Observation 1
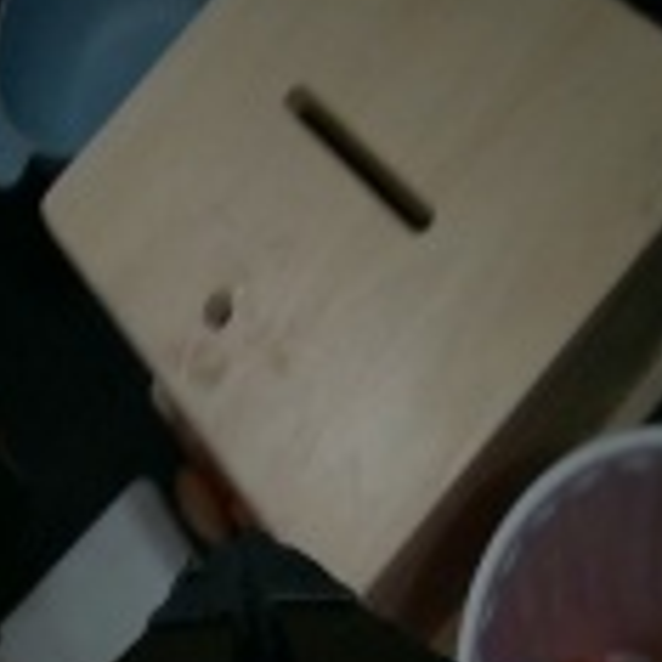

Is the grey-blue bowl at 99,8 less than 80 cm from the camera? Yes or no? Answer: Yes.
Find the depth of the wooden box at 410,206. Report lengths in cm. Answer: 24.8 cm.
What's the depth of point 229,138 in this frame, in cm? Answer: 26.1 cm.
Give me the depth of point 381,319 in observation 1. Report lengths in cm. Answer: 23.2 cm.
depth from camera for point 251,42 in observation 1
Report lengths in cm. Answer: 27.2 cm.
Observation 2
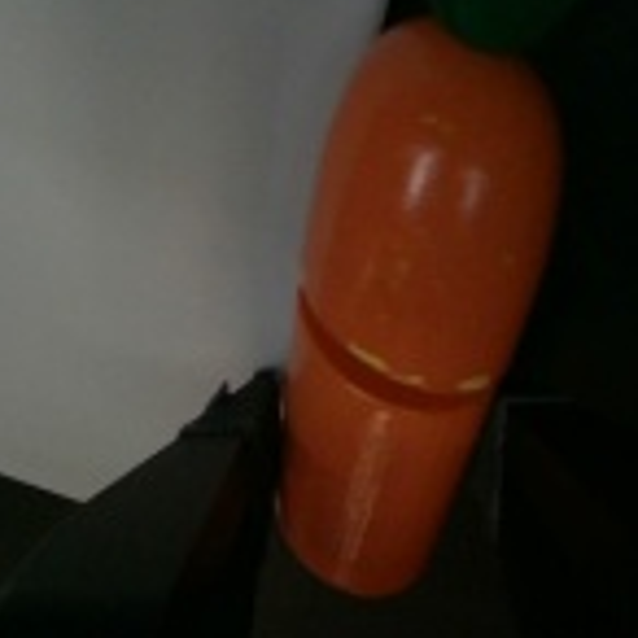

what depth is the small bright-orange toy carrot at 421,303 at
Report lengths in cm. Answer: 9.9 cm.
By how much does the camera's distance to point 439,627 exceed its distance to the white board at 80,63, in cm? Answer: 4.8 cm.
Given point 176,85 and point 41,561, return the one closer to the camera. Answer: Point 41,561.
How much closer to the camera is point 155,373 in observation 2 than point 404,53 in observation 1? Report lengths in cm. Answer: 11.5 cm.
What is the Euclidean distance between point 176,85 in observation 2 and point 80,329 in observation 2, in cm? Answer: 4.8 cm.
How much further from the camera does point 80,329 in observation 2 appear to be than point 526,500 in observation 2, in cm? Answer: 3.4 cm.
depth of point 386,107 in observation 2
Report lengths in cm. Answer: 9.7 cm.
